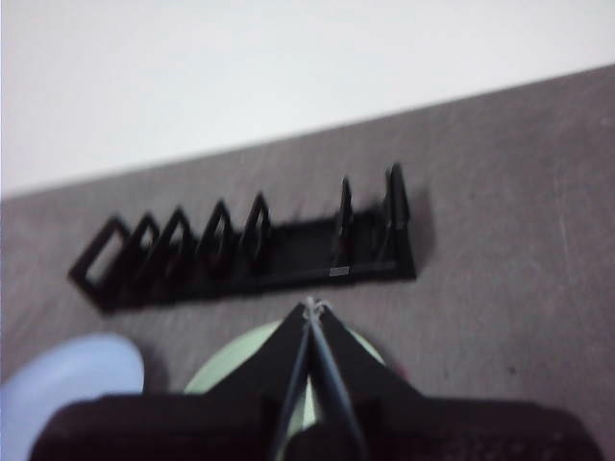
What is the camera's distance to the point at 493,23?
0.66m

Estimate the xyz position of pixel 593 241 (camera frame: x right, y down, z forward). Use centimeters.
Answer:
(27.6, 1.2, 43.3)

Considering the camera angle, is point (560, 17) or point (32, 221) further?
point (32, 221)

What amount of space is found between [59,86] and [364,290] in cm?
71.4

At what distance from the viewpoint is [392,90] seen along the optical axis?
2.462ft

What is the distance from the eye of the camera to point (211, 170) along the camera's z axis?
0.80 metres

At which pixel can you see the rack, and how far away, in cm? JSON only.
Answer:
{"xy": [251, 250], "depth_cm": 54.1}

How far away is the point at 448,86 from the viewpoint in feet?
2.40

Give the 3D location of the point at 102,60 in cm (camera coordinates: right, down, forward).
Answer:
(-37.8, -29.9, 77.3)

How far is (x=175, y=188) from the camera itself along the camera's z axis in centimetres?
78.5

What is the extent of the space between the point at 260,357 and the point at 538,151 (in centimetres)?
57.5

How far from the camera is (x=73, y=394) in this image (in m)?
0.47

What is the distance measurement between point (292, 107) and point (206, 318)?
1.460 ft

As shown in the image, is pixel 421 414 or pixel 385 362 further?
pixel 385 362

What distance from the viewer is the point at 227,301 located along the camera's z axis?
51.7 centimetres

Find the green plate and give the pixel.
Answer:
(232, 369)

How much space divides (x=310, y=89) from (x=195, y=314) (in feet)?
1.48

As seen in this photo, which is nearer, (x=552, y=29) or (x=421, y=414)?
(x=421, y=414)

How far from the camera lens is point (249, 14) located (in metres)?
0.70
